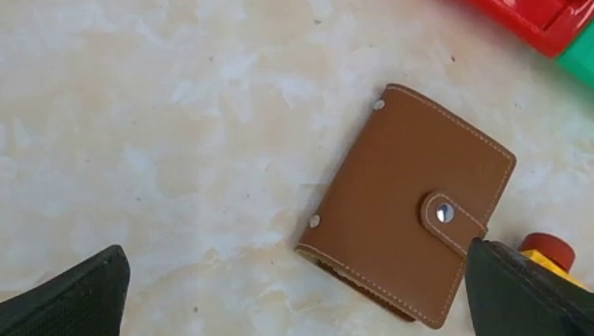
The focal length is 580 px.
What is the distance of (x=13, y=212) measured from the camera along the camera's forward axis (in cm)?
25.1

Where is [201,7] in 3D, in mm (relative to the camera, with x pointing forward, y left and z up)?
(300, 49, 83)

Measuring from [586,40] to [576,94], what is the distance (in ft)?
0.175

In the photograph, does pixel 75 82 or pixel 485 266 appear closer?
pixel 485 266

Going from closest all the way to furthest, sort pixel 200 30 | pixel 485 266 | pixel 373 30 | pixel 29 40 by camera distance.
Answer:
pixel 485 266
pixel 29 40
pixel 200 30
pixel 373 30

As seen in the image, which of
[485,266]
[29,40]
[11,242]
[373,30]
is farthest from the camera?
[373,30]

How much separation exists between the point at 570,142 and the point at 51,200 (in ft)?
0.950

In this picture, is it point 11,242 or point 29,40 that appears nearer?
point 11,242

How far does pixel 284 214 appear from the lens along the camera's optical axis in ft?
0.932

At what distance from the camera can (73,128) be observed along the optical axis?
267 millimetres

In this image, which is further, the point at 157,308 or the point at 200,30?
the point at 200,30

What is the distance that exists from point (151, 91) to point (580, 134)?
0.252 meters

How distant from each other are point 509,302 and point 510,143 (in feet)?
0.758

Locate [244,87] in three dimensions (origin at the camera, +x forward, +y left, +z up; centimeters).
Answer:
(29.5, 2.7, 4.1)

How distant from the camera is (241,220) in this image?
27.8 cm

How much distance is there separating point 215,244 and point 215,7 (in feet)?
0.406

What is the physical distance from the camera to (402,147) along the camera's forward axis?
0.292 metres

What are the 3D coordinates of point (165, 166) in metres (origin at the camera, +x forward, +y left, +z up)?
(0.274, 0.062, 0.001)

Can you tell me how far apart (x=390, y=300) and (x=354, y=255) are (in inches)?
1.08

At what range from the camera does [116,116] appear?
274mm

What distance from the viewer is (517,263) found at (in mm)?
127

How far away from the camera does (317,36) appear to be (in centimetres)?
31.4

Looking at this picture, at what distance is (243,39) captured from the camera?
0.302m
